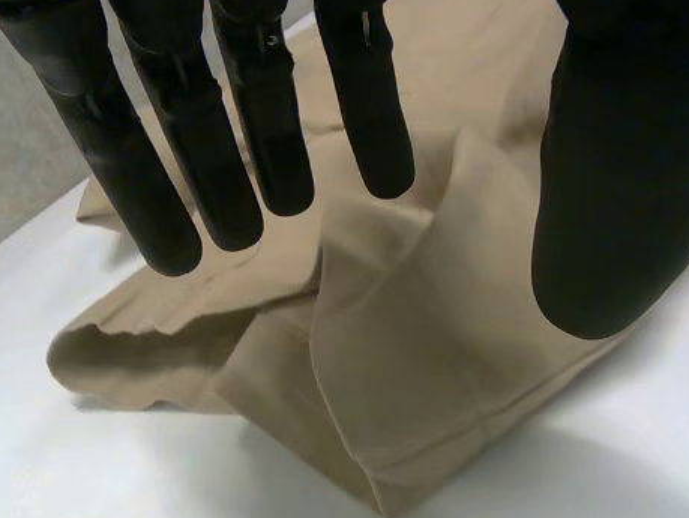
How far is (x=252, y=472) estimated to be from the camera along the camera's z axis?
33.3cm

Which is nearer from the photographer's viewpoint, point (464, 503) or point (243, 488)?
point (464, 503)

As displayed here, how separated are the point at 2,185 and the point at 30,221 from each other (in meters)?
0.047

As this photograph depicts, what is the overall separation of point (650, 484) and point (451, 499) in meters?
0.092

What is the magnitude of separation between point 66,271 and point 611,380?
0.481 m

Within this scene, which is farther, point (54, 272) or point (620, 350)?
point (54, 272)

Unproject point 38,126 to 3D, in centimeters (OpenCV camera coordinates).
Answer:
(-34.3, -14.7, 67.0)

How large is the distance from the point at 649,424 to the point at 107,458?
1.053ft

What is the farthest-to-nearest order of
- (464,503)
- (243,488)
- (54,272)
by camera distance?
(54,272), (243,488), (464,503)

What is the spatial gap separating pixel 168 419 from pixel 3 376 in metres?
0.184

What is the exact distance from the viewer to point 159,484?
34.7 centimetres

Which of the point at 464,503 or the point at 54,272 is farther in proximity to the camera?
the point at 54,272

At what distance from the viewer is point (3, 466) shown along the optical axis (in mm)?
398

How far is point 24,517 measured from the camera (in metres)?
0.361

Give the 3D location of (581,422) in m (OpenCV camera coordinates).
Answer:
(0.120, 0.083, 0.291)

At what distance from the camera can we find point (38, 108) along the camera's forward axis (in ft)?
2.191

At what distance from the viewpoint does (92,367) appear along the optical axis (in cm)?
41.2

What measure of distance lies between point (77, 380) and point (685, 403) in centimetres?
37.6

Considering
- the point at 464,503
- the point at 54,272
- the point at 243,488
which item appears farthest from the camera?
the point at 54,272

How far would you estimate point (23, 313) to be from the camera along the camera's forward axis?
1.737ft

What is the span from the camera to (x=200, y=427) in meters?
0.370

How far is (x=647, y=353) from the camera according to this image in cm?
30.5

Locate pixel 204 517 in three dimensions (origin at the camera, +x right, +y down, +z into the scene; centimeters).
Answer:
(-7.8, 14.5, 32.1)
